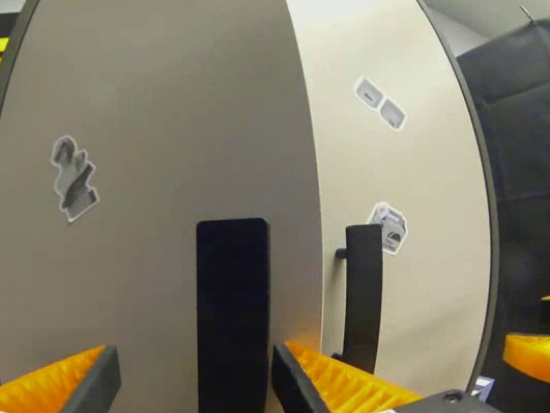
Query: Find the real distance, not the image one, between the spot at 210,152 and the spot at 315,368.
[A] 292 millimeters
[B] 133 millimeters
Result: B
Query: Say which is more distant from the camera: the spot at 479,157 or the spot at 162,154.
[A] the spot at 479,157
[B] the spot at 162,154
Result: A
Query: By what amount is the spot at 37,333 deeper than the spot at 315,368?
[A] 48 millimeters
[B] 29 millimeters
Result: A
Query: Give me the range from the camera to the spot at 350,385.
[A] 49 millimeters
[B] 72 millimeters
[C] 107 millimeters
[D] 158 millimeters
Result: C
